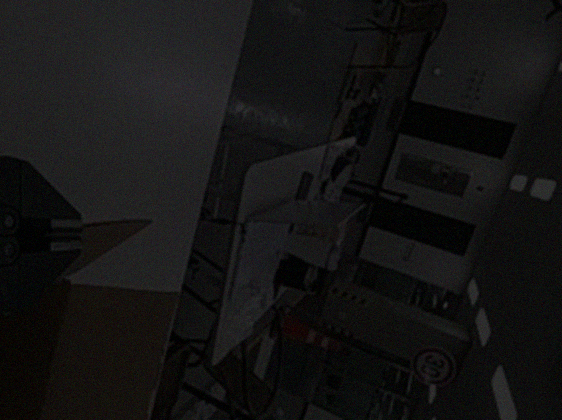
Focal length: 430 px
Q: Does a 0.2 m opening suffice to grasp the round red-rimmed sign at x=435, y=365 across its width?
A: No
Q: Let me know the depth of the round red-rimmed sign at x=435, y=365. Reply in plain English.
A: The camera is 4.58 m from the round red-rimmed sign at x=435, y=365.
